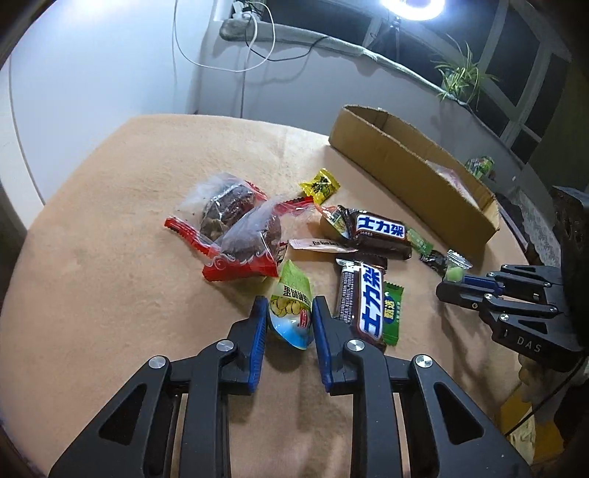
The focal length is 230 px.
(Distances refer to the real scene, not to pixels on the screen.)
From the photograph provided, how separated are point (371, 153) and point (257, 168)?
14.5 centimetres

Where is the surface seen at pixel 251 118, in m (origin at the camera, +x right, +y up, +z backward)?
(-0.129, 0.415, -0.655)

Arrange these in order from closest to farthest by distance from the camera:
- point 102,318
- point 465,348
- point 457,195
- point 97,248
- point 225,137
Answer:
point 102,318 < point 97,248 < point 465,348 < point 457,195 < point 225,137

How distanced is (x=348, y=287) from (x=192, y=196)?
12.4cm

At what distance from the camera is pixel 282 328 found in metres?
0.10

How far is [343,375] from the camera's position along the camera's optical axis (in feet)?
0.22

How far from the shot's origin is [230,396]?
0.313 ft

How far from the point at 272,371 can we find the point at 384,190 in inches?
9.65

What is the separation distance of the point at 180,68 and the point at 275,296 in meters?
0.58

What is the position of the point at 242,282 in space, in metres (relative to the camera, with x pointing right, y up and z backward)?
(-0.030, -0.024, -0.140)

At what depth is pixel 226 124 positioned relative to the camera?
10.87 inches

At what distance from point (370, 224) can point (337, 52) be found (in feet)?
2.09

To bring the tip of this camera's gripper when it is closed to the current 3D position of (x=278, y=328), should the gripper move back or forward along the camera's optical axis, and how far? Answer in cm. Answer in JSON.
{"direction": "back", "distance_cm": 2.7}

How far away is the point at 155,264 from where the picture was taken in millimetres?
131

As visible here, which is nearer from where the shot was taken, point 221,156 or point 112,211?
point 112,211

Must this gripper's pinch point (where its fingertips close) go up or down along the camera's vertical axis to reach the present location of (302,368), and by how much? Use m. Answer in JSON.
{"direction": "down", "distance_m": 0.036}

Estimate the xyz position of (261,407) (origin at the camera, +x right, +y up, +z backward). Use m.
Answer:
(-0.015, -0.085, -0.095)

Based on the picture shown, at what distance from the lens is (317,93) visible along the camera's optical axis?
595 mm

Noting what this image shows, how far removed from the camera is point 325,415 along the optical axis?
98mm

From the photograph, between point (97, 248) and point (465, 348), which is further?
point (465, 348)

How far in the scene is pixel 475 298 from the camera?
0.412ft

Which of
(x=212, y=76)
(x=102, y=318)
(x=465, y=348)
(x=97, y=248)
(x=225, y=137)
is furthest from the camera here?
(x=212, y=76)

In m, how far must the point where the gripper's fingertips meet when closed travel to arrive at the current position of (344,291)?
0.03

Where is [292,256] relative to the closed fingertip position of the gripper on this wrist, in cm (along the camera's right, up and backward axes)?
(0.2, 2.6, -3.1)

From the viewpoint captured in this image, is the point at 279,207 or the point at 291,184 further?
the point at 291,184

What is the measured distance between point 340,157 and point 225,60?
54.5 cm

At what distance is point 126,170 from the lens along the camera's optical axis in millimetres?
180
